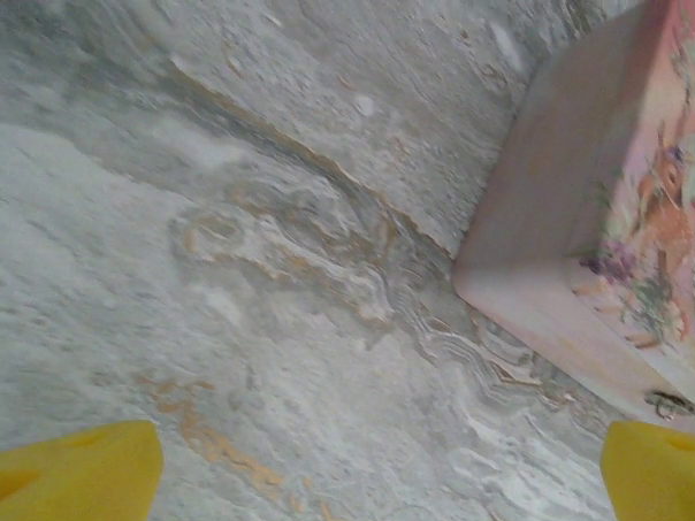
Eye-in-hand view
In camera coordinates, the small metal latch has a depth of 23 cm.
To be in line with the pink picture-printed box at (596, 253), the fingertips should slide 8 cm to the right.
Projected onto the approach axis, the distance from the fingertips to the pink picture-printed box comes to 8 cm.
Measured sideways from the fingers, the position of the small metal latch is 15 cm to the right.
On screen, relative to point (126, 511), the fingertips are higher.
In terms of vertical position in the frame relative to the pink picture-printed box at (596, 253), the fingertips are further down.
